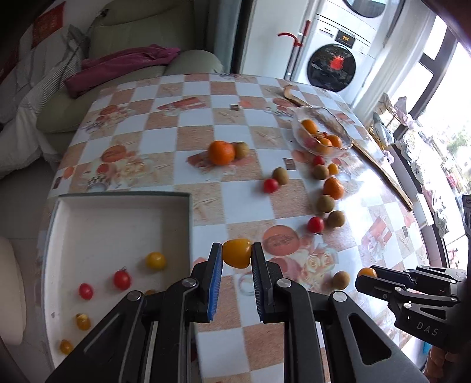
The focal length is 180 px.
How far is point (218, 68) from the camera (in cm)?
59.0
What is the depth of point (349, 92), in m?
1.355
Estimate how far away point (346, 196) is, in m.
0.280
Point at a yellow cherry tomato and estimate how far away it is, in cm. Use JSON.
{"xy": [237, 252], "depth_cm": 11.4}
